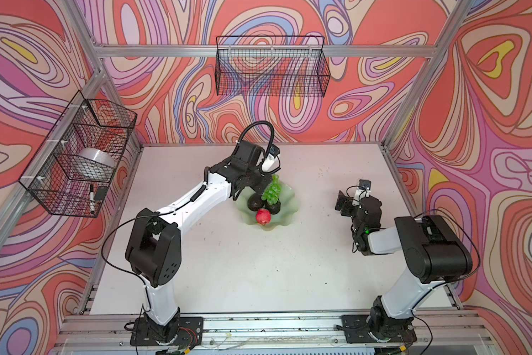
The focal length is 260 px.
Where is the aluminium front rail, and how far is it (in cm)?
(299, 334), 74.8 cm
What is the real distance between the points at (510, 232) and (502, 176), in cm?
14.8
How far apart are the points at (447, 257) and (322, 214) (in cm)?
52.3
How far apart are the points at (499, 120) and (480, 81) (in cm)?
13.6
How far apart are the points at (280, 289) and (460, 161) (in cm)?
70.9
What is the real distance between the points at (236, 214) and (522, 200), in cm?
80.7
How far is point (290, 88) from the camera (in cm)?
107.0
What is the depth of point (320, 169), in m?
1.147
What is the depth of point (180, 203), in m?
0.531
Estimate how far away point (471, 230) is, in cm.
79.5
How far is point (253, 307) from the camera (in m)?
0.796
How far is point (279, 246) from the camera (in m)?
0.925
